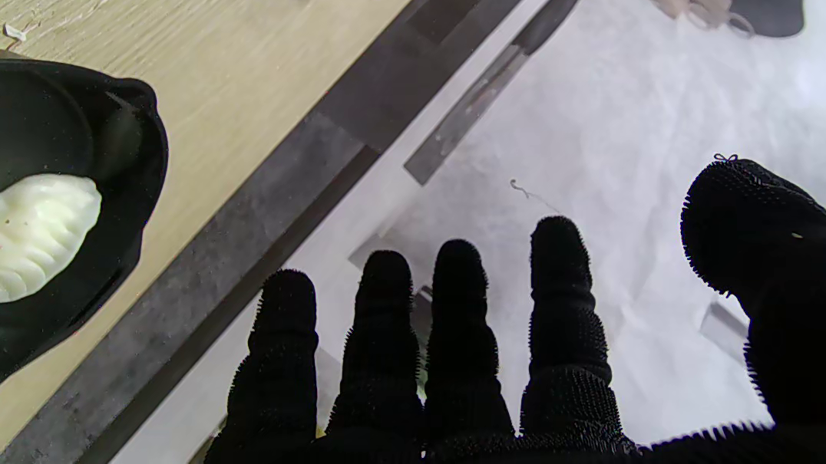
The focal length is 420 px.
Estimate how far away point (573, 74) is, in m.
0.577
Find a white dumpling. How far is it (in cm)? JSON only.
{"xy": [49, 204], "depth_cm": 19.2}
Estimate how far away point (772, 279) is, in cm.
6.1
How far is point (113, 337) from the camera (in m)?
0.386
